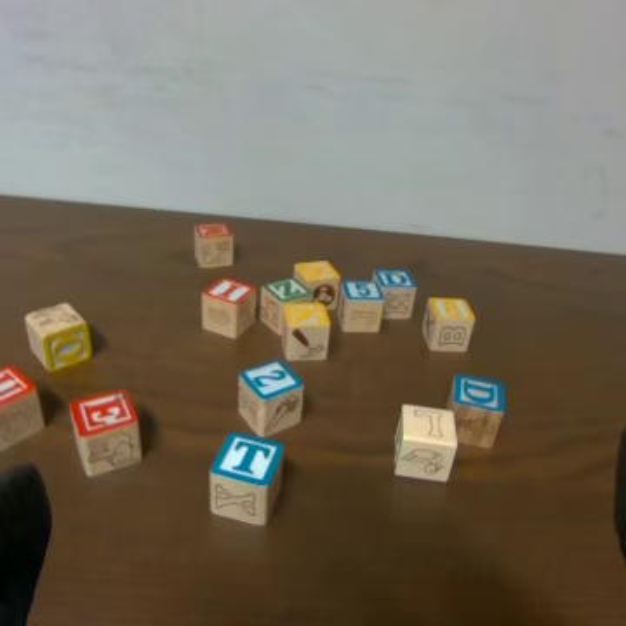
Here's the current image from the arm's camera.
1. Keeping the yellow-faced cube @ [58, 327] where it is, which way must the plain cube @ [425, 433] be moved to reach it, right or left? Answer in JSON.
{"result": "left"}
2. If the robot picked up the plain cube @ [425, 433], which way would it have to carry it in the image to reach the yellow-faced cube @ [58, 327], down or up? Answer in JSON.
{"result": "up"}
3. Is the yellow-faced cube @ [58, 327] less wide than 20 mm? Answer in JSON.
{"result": false}
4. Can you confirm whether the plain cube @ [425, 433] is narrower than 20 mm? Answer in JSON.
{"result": false}
